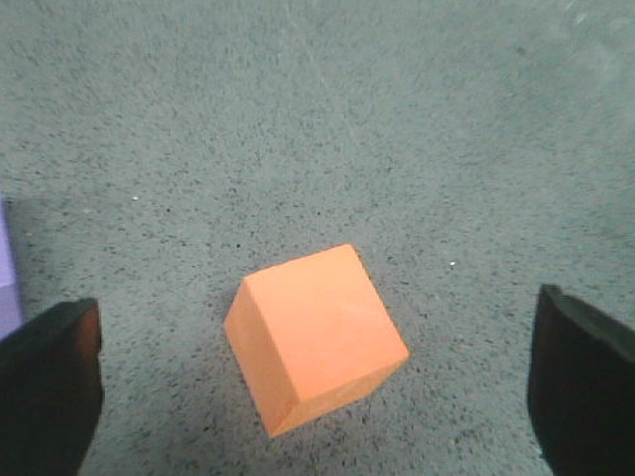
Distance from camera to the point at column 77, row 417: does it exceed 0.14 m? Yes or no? no
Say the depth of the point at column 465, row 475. 0.331 m
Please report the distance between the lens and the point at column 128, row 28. 0.436 m
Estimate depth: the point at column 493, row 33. 0.553 m
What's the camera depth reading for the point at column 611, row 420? 0.086 m
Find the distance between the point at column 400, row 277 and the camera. 0.387 m
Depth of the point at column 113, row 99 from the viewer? 0.399 m
